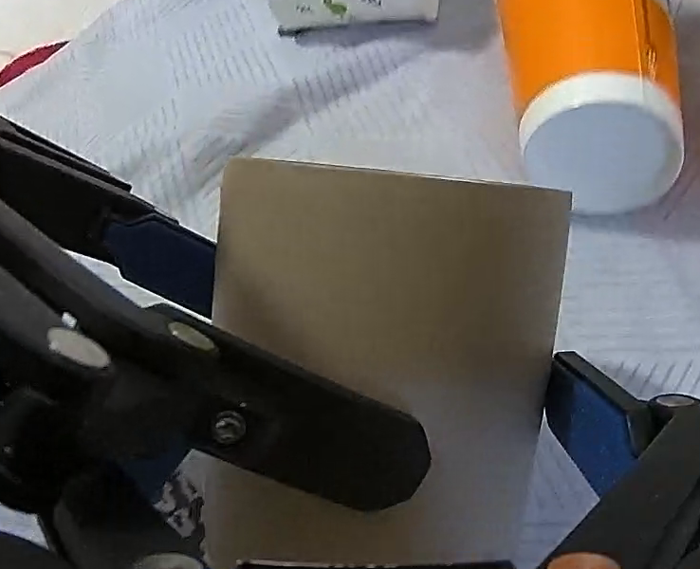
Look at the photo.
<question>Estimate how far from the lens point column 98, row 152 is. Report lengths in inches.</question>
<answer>12.9 in</answer>
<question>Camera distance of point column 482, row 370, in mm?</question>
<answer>116 mm</answer>
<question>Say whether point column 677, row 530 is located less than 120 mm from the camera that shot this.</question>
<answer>yes</answer>
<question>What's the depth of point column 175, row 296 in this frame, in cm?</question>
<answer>18.0 cm</answer>
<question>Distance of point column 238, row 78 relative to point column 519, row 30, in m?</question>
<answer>0.150 m</answer>
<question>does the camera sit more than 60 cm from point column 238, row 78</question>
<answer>no</answer>
